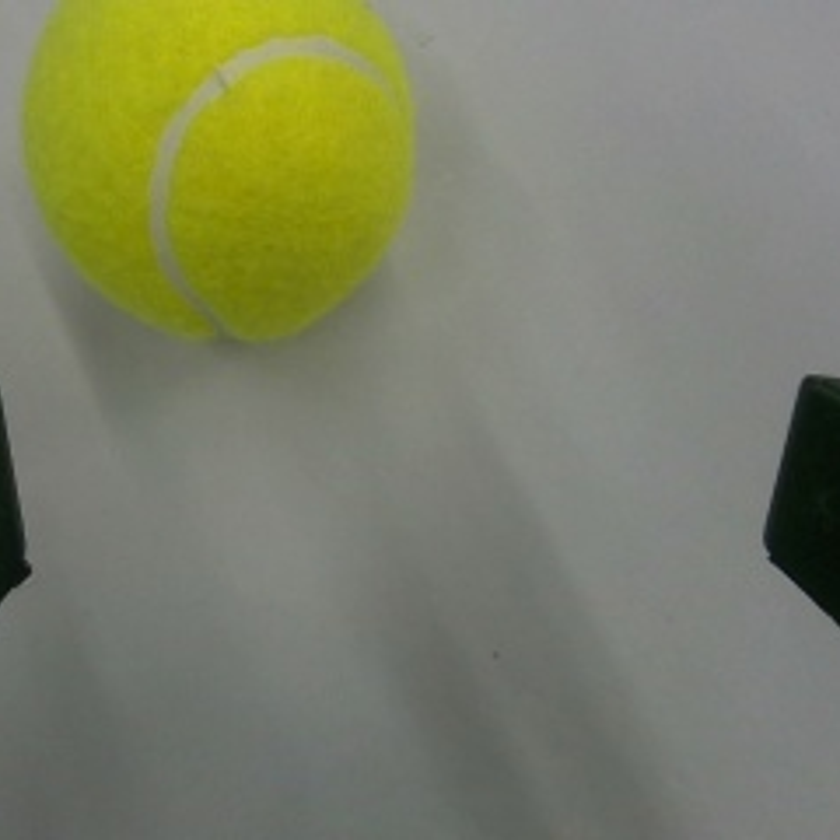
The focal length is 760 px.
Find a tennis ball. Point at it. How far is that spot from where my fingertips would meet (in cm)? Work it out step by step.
Where the fingertips would meet: pixel (398, 463), depth ~ 11.2 cm
Tennis ball: pixel (218, 110), depth ~ 10.3 cm
Forward = object depth - fingertip depth = 10.3 - 11.2 = -0.9 cm
Right of the fingertips ~ -2.5 cm
Down from the fingertips ~ -4.9 cm
Total distance = sqrt(forward**2 + right**2 + down**2) = sqrt((-0.9)**2 + (-2.5)**2 + (-4.9)**2) = 5.6 cm
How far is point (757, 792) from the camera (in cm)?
14.1
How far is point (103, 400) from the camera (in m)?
0.16
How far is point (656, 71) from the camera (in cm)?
17.8
